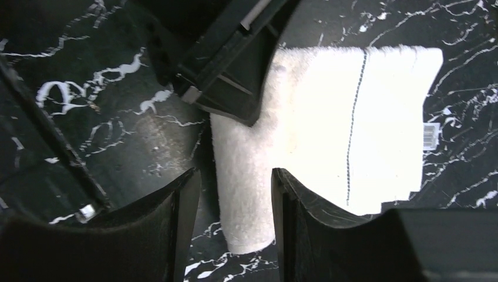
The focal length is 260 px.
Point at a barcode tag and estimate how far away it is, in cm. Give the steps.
Position in the image: (431, 126)
Edge pixels: (431, 123), (431, 150)
Size in pixels = 150 − 123 = 27 px
Actual size ≈ 3.0 cm
Depth = focal length × actual size ÷ size in pixels = 260 × 3.0 ÷ 27 = 28.9 cm
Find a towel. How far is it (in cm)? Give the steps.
Position in the image: (336, 131)
Edge pixels: (215, 156), (423, 135)
Size in pixels = √((423 − 215)² + (156 − 135)²) = 209 px
Actual size ≈ 20.4 cm
Depth = focal length × actual size ÷ size in pixels = 260 × 20.4 ÷ 209 = 25.4 cm
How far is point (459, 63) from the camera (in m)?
0.259
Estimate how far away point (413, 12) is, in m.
0.240
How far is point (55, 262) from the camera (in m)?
0.039
